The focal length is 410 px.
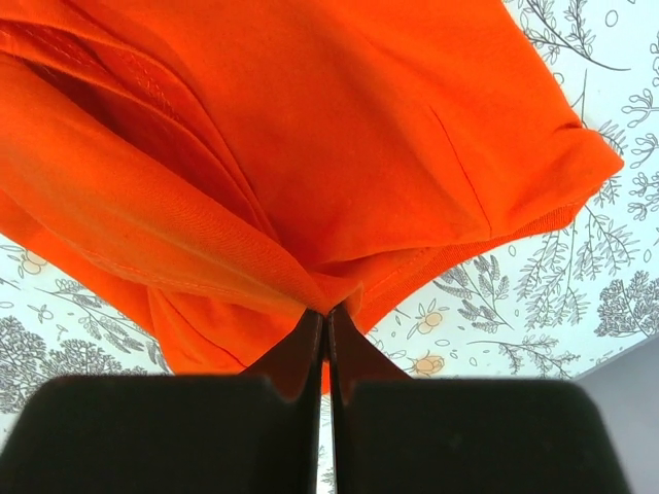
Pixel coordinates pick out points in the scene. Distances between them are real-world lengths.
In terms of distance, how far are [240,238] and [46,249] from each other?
11.3 cm

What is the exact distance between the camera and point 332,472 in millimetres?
66

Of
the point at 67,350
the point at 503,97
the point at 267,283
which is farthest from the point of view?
the point at 67,350

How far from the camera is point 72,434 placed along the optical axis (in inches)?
1.21

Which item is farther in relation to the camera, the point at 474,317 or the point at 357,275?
the point at 474,317

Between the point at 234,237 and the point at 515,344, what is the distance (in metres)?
0.210

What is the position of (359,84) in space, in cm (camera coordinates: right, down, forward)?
(1.3, -7.0, 16.8)

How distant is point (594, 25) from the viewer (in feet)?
0.585

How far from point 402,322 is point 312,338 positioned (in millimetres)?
157

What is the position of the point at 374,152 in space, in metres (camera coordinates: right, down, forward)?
(0.020, -0.045, 0.186)

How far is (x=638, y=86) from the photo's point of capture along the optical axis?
19.4 cm

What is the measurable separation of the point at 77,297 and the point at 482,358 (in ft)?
0.817

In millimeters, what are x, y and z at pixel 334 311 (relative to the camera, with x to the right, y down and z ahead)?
(1, 18, 123)

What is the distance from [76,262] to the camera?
0.644 ft

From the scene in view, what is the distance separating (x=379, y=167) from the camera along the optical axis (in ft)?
0.620

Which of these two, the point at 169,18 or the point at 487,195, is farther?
the point at 487,195

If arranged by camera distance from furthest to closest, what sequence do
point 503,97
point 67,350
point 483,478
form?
point 67,350, point 503,97, point 483,478

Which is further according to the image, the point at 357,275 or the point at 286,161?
the point at 357,275

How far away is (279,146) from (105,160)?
2.77 inches

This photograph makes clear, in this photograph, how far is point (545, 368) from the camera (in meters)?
0.282

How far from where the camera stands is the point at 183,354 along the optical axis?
21.0cm

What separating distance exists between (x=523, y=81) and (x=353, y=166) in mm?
82

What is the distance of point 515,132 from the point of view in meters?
0.183
